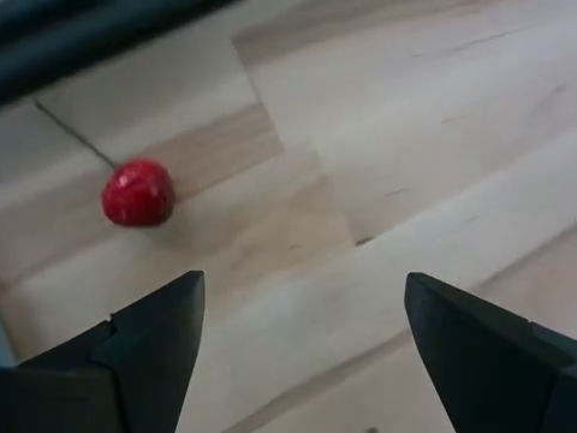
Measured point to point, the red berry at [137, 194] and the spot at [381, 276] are 0.09 m apart.
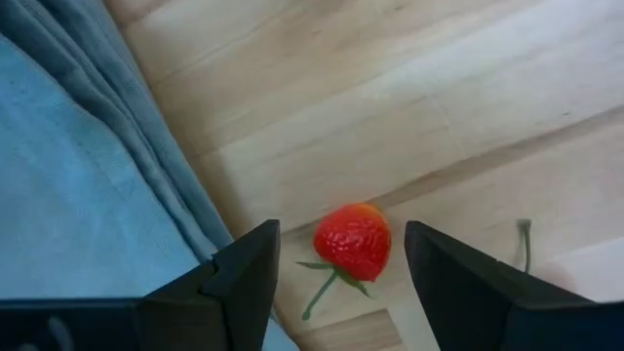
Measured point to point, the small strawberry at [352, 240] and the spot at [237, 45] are 0.07 m apart.
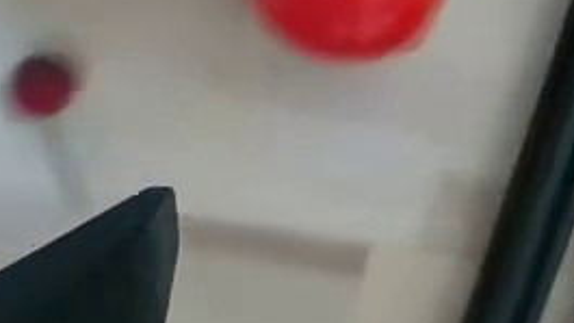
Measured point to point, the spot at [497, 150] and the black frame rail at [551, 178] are 0.02 m apart.
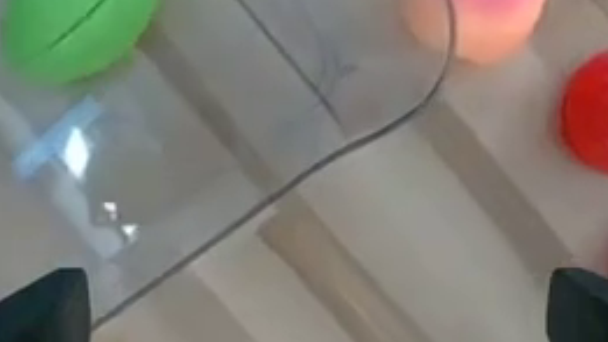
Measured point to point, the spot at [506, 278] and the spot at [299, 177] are 0.10 m apart.
